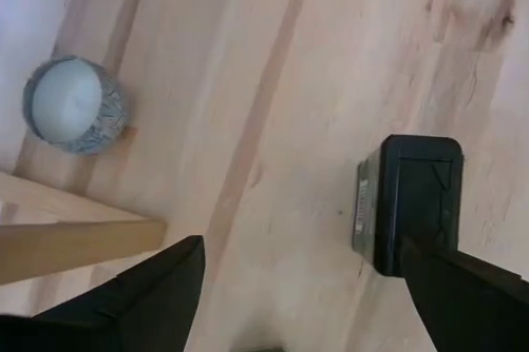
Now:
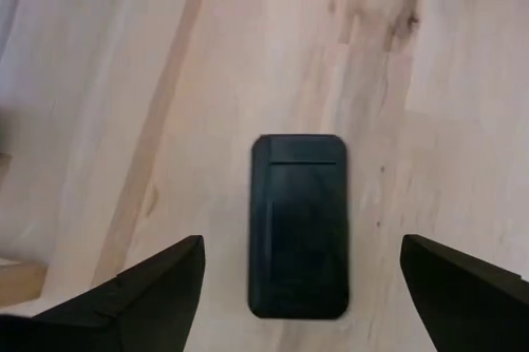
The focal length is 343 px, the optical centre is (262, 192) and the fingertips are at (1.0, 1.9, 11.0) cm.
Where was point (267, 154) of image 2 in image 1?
[397, 152]
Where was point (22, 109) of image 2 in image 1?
[146, 88]
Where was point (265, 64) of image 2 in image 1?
[362, 59]
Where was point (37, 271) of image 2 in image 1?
[162, 226]
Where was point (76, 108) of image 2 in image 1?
[192, 90]
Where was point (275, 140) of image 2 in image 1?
[402, 140]
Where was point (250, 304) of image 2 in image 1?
[378, 265]
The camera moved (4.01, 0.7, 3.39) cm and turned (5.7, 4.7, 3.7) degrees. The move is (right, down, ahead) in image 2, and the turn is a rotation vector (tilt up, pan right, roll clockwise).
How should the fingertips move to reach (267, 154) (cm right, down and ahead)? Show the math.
Match in image 1: (397, 152)
Lens distortion: small
Corrected for the turn = (397, 152) rotated by (-5.7, -4.7, -3.7) degrees = (363, 180)
Disparity in x = 363 - 267 = 96 px
Pixels from centre = 363 - 262 = 101 px
Depth = (focal length * move right - pixels from centre * move ahead) / disparity = (343 * 4.01 - 101 * 3.39) / 96 = (1375.43 - 342.39) / 96 = 1033.04 / 96 = 10.8 cm
Right of the camera = (x - centre x) * depth / focal length = (267 - 262) * 10.8 / 343 = 0.2 cm
Down from the camera = (y - centre y) * depth / focal length = (154 - 192) * 10.8 / 343 = -1.2 cm
From the fingertips = (right, down, depth) - fingertips = (0.2, -1.2, 10.8) - (1.0, 1.9, 11.0) = (-0.8, -3.1, -0.2) cm
Between the fingers? no
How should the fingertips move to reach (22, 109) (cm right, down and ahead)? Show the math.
Match in image 1: (146, 88)
Lens distortion: small
Corrected for the turn = (146, 88) rotated by (-5.7, -4.7, -3.7) degrees = (111, 130)
Disparity in x = 111 - 22 = 89 px
Pixels from centre = 111 - 262 = -151 px
Depth = (focal length * move right - pixels from centre * move ahead) / disparity = (343 * 4.01 - (-151) * 3.39) / 89 = (1375.43 - (-511.89)) / 89 = 1887.32 / 89 = 21.2 cm
Right of the camera: about -15.0 cm
Down from the camera: about -5.3 cm
From the fingertips = (right, down, depth) - fingertips = (-15.0, -5.3, 21.2) - (1.0, 1.9, 11.0) = (-16.0, -7.2, 10.2) cm
Between the fingers? no
